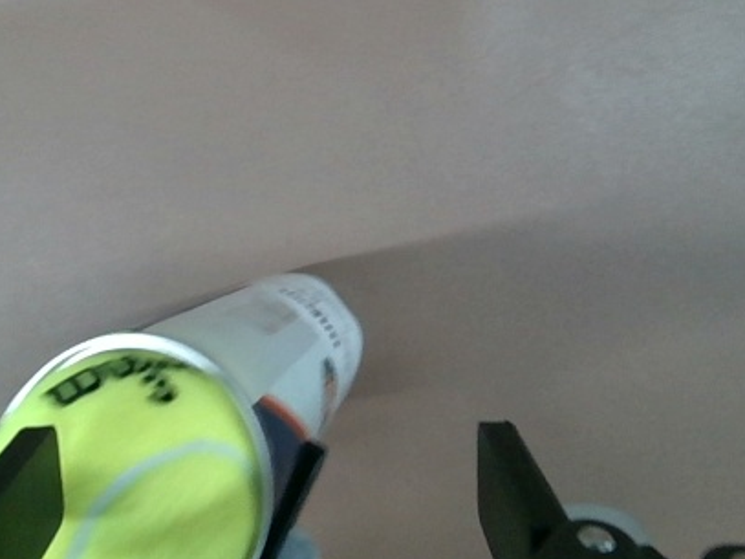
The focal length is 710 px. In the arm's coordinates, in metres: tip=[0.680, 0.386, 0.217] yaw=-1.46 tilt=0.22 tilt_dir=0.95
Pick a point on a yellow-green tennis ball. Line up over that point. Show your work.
Yellow-green tennis ball: pixel (158, 462)
Where the gripper would land: (288, 407)
Gap right in the picture: about -0.022 m
Gap up in the picture: about -0.003 m
Picture right, in the arm's axes = (cos(yaw), sin(yaw)) = (cos(-1.46), sin(-1.46)) = (0.111, -0.994)
Picture up, in the arm's axes = (-sin(yaw), cos(yaw)) = (0.994, 0.111)
Move = gap right * picture right + gap up * picture up = -0.022 * (0.111, -0.994) + (-0.003) * (0.994, 0.111) = (-0.005, 0.022) m
Goal = tip + move = (0.680, 0.386) + (-0.005, 0.022) = (0.675, 0.408) m
Distance to move = sqrt((-0.005)^2 + 0.022^2) = 0.023 m
Lined up before moving (within 0.02 m)? 0.023 >= 0.02, so no
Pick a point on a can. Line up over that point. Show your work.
Can: pixel (280, 339)
Where the gripper would land: (288, 407)
Gap right in the picture: about -0.011 m
Gap up in the picture: about 0.009 m
Picture right, in the arm's axes = (cos(yaw), sin(yaw)) = (cos(-1.46), sin(-1.46)) = (0.111, -0.994)
Picture up, in the arm's axes = (-sin(yaw), cos(yaw)) = (0.994, 0.111)
Move = gap right * picture right + gap up * picture up = -0.011 * (0.111, -0.994) + 0.009 * (0.994, 0.111) = (0.008, 0.012) m
Goal = tip + move = (0.680, 0.386) + (0.008, 0.012) = (0.688, 0.398) m
Distance to move = sqrt(0.008^2 + 0.012^2) = 0.014 m
Lined up before moving (within 0.02 m)? 0.014 < 0.02, so yes
